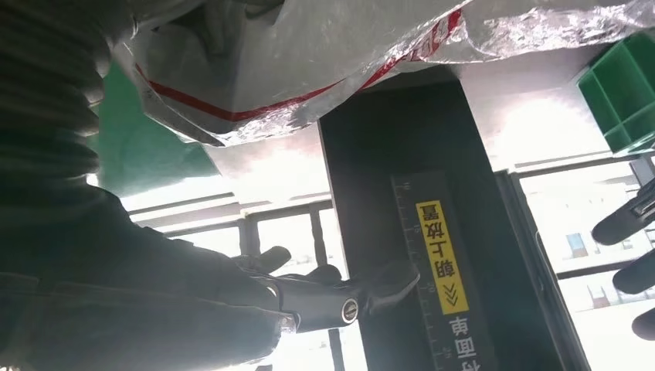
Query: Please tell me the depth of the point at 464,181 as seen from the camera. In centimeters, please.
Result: I'd say 28.4 cm.
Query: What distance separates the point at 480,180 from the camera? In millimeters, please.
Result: Depth: 285 mm.
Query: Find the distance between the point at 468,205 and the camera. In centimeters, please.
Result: It's 27.8 cm away.
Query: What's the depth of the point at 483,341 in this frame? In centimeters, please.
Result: The camera is 24.5 cm from the point at 483,341.
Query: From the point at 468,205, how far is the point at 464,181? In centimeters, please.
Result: approx 2.2 cm
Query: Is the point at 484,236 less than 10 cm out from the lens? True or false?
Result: False
